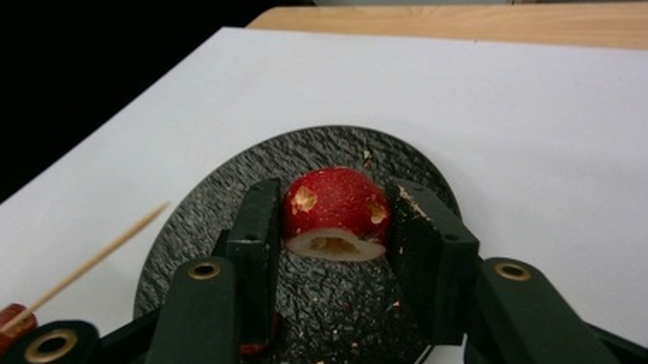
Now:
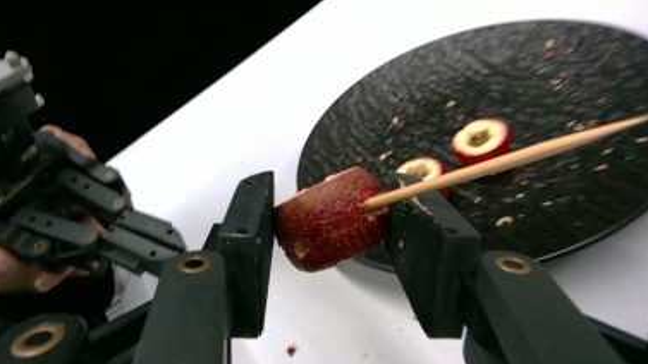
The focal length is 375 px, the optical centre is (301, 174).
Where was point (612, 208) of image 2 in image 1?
[399, 358]
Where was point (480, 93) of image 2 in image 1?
hidden
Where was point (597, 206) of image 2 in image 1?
[389, 354]
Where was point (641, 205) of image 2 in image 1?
[418, 357]
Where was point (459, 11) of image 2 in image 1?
[304, 89]
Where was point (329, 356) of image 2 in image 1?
out of view
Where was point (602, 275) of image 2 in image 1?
out of view
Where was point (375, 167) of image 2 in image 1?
hidden
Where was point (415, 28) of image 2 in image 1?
[265, 104]
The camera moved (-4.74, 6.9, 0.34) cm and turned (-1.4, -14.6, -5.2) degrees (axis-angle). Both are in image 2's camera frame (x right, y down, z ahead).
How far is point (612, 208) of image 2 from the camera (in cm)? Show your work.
Match in image 1: (399, 358)
Lens distortion: small
Corrected for the turn = (399, 358) rotated by (1.4, 14.6, 5.2) degrees = (489, 378)
Disparity in y = 378 − 208 = 170 px
Pixels from centre = 378 − 174 = 204 px
Depth = (focal length × move down − pixels from centre × move ahead) / disparity = (375 × 6.9 − 204 × 0.34) / 170 = (2587.5 − 69.36) / 170 = 2518.14 / 170 = 14.8 cm
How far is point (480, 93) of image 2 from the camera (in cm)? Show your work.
Match in image 1: hidden, so can't triangulate
Estimated depth ≈ 24.7 cm
